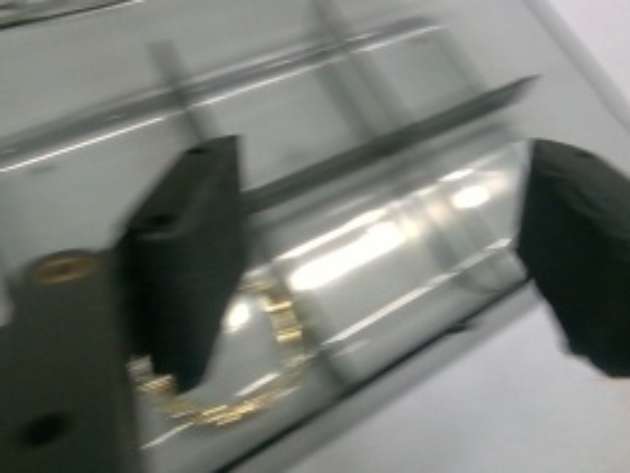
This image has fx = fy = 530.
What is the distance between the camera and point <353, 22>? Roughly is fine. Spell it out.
Two hundred thirteen millimetres
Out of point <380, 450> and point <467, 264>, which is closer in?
Point <380, 450>
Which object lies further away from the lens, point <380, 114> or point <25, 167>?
Point <380, 114>
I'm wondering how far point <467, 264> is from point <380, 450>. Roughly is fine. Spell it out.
Sixty-nine millimetres
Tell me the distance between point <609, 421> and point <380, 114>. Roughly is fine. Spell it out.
One hundred thirty-three millimetres
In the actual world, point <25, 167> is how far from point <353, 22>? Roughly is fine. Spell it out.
One hundred thirty-three millimetres
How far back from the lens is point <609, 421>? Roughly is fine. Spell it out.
One hundred sixty-eight millimetres
